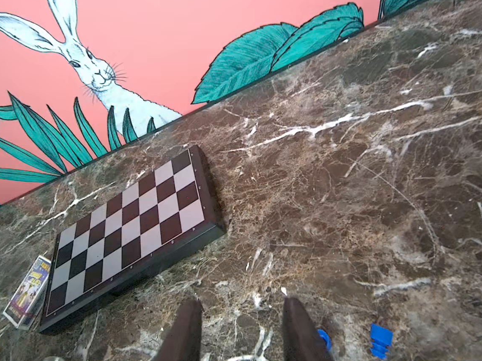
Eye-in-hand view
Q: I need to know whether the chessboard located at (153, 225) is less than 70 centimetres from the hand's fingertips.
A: yep
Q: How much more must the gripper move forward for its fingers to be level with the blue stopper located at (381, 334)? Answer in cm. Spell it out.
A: eight centimetres
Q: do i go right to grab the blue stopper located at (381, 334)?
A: yep
